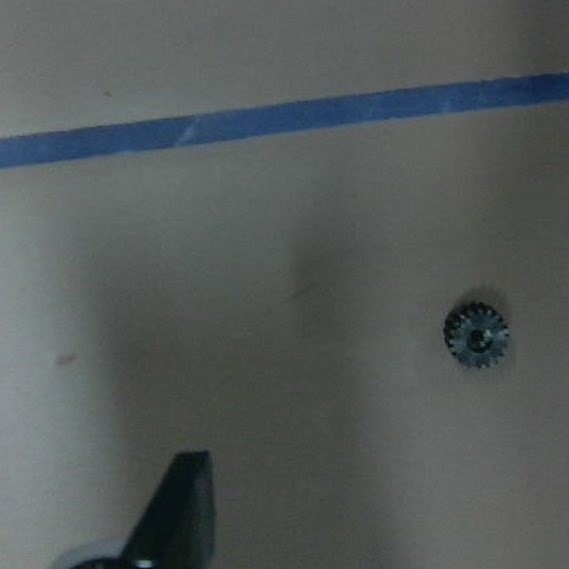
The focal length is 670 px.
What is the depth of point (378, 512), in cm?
24.1
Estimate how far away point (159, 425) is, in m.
0.229
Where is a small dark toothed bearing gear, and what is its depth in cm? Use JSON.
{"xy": [476, 327], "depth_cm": 23.3}
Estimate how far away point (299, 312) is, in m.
0.227
